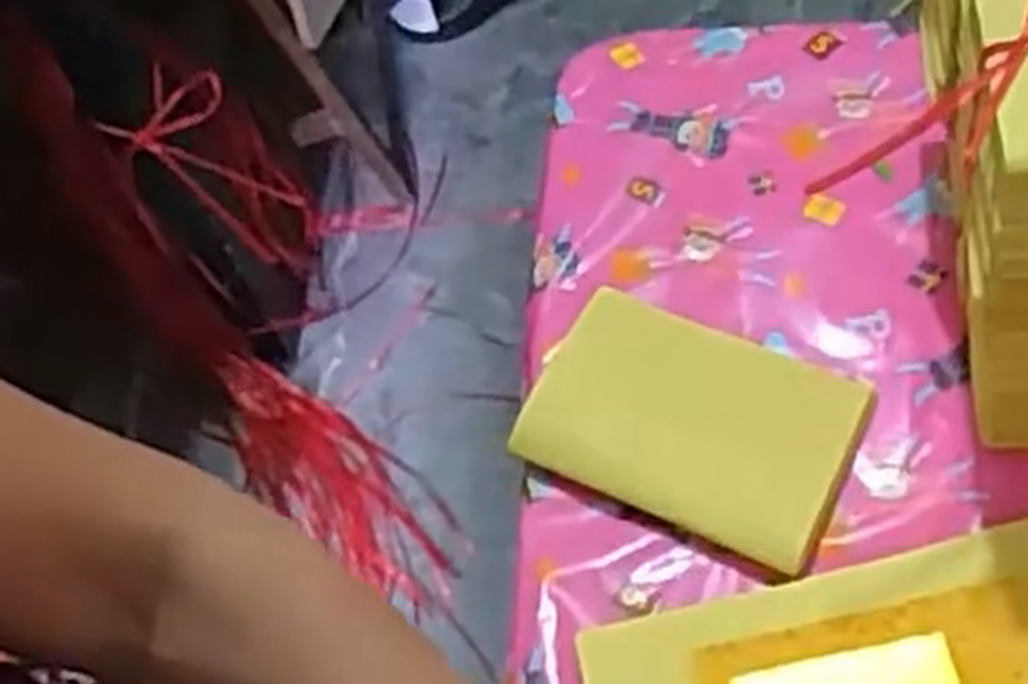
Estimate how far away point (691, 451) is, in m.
0.72
